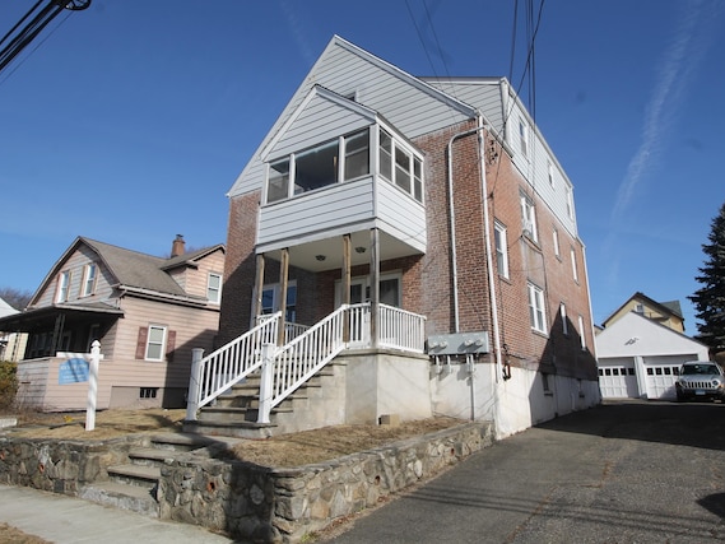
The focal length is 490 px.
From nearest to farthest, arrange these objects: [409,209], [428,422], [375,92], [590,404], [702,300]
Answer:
[428,422] < [409,209] < [375,92] < [590,404] < [702,300]

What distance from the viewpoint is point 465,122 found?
42.2ft

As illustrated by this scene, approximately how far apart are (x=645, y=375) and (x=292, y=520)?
1091 inches

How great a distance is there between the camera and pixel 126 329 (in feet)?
66.5

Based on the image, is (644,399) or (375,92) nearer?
(375,92)

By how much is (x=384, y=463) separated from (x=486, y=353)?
16.1ft

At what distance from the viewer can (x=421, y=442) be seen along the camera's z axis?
7.58 meters

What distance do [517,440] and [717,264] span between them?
97.2ft

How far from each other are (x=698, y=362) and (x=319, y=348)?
19.4 meters

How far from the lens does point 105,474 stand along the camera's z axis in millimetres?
7458

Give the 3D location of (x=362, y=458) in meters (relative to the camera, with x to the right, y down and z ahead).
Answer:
(0.00, 2.42, 6.32)

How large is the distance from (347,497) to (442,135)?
10.1 meters

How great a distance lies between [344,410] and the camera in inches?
383

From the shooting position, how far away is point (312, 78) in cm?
1706

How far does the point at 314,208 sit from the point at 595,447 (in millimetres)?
7991

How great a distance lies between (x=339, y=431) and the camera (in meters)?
8.44

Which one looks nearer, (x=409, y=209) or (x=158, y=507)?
(x=158, y=507)

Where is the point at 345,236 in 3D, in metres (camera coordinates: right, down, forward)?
(-0.38, -0.83, 11.28)

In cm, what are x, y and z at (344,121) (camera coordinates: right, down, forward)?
(-44, -376, 1215)

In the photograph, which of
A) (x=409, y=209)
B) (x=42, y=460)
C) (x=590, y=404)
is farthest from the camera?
(x=590, y=404)

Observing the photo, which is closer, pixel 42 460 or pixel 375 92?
pixel 42 460

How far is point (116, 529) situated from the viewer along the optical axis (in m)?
5.73

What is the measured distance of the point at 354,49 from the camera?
15813 millimetres
